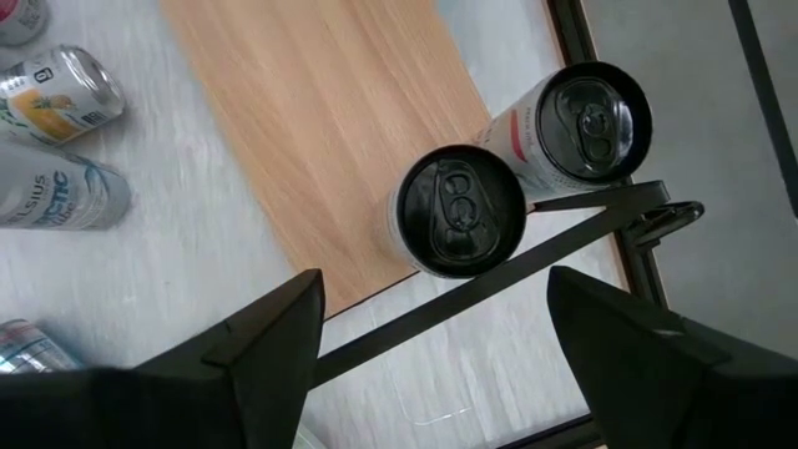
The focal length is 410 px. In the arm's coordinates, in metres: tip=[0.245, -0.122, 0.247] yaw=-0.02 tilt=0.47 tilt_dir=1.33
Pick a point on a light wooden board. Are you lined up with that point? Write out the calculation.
Light wooden board: pixel (333, 75)
Spot straight below the gripper: (379, 276)
Error right in the image ≈ -0.037 m
Error up in the image ≈ 0.155 m
Image right, in the arm's axes = (cos(yaw), sin(yaw)) = (cos(-0.02), sin(-0.02)) = (1.000, -0.020)
Image up, in the arm's axes = (-sin(yaw), cos(yaw)) = (0.020, 1.000)
Move = error right * image right + error up * image up = -0.037 * (1.000, -0.020) + 0.155 * (0.020, 1.000) = (-0.034, 0.156) m
Target = tip + move = (0.245, -0.122) + (-0.034, 0.156) = (0.211, 0.034) m
Length of the move = sqrt((-0.034)^2 + 0.156^2) = 0.160 m
Lined up (within 0.02 m)? 0.160 >= 0.02, so no
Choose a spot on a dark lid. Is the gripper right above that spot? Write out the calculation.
Dark lid: pixel (461, 206)
Spot straight below the gripper: (379, 276)
Error right in the image ≈ 0.021 m
Error up in the image ≈ 0.031 m
Image right, in the arm's axes = (cos(yaw), sin(yaw)) = (cos(-0.02), sin(-0.02)) = (1.000, -0.020)
Image up, in the arm's axes = (-sin(yaw), cos(yaw)) = (0.020, 1.000)
Move = error right * image right + error up * image up = 0.021 * (1.000, -0.020) + 0.031 * (0.020, 1.000) = (0.022, 0.031) m
Target = tip + move = (0.245, -0.122) + (0.022, 0.031) = (0.267, -0.091) m
Length of the move = sqrt(0.022^2 + 0.031^2) = 0.038 m
Lined up (within 0.02 m)? 0.038 >= 0.02, so no
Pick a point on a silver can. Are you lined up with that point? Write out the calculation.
Silver can: pixel (62, 99)
Spot straight below the gripper: (379, 276)
Error right in the image ≈ -0.225 m
Error up in the image ≈ 0.125 m
Image right, in the arm's axes = (cos(yaw), sin(yaw)) = (cos(-0.02), sin(-0.02)) = (1.000, -0.020)
Image up, in the arm's axes = (-sin(yaw), cos(yaw)) = (0.020, 1.000)
Move = error right * image right + error up * image up = -0.225 * (1.000, -0.020) + 0.125 * (0.020, 1.000) = (-0.223, 0.130) m
Target = tip + move = (0.245, -0.122) + (-0.223, 0.130) = (0.022, 0.008) m
Length of the move = sqrt((-0.223)^2 + 0.130^2) = 0.258 m
Lined up (within 0.02 m)? 0.258 >= 0.02, so no
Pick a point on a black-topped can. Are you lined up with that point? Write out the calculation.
Black-topped can: pixel (569, 136)
Spot straight below the gripper: (379, 276)
Error right in the image ≈ 0.070 m
Error up in the image ≈ 0.062 m
Image right, in the arm's axes = (cos(yaw), sin(yaw)) = (cos(-0.02), sin(-0.02)) = (1.000, -0.020)
Image up, in the arm's axes = (-sin(yaw), cos(yaw)) = (0.020, 1.000)
Move = error right * image right + error up * image up = 0.070 * (1.000, -0.020) + 0.062 * (0.020, 1.000) = (0.071, 0.061) m
Target = tip + move = (0.245, -0.122) + (0.071, 0.061) = (0.316, -0.061) m
Length of the move = sqrt(0.071^2 + 0.061^2) = 0.094 m
Lined up (within 0.02 m)? 0.094 >= 0.02, so no
